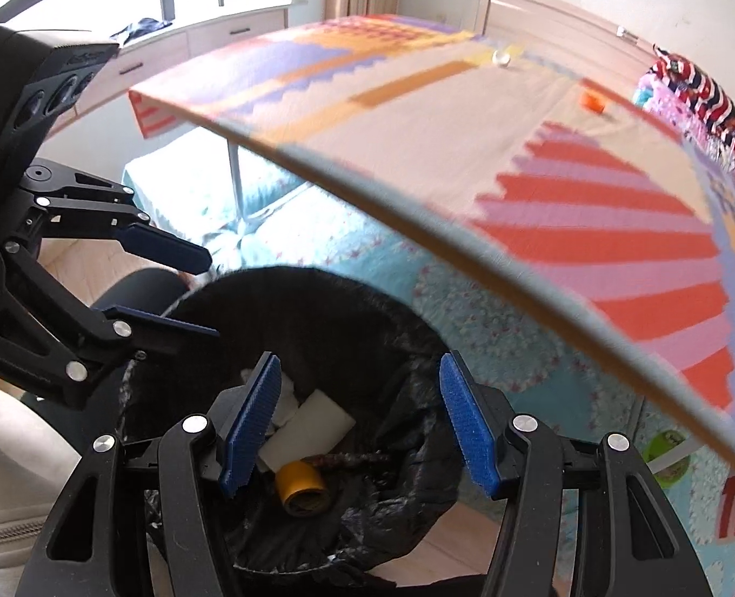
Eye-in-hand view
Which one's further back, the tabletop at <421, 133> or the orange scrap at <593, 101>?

the orange scrap

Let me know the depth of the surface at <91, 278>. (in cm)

about 94.4 cm

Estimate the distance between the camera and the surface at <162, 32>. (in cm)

about 82.8 cm

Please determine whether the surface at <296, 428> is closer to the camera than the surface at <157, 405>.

no

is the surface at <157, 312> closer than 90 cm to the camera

yes

